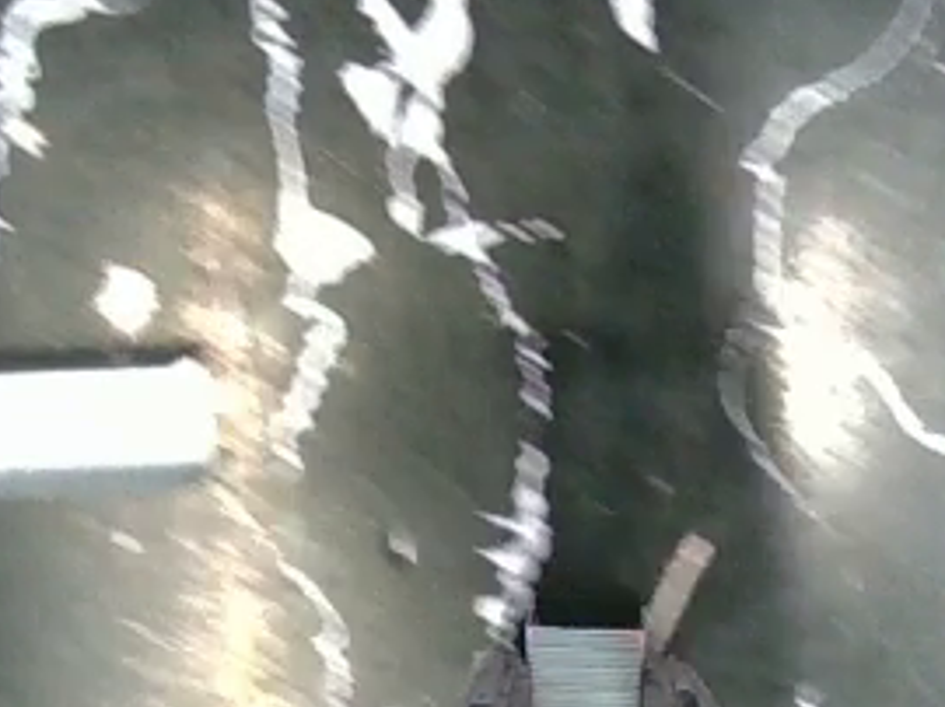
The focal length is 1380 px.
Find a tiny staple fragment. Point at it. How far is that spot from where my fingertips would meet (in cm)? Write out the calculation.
Where the fingertips would meet: at (595, 704), depth: about 14.9 cm
Tiny staple fragment: at (120, 421), depth: about 14.4 cm
Ahead = object depth - fingertip depth = 14.4 - 14.9 = -0.5 cm
Right of the fingertips: about -5.0 cm
Down from the fingertips: about -3.0 cm
Total distance = sqrt(ahead^2 + right^2 + down^2) = sqrt((-0.5)^2 + (-5.0)^2 + (-3.0)^2) = 5.9 cm
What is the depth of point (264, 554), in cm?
14.9
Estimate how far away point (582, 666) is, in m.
0.152
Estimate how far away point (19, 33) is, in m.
0.133
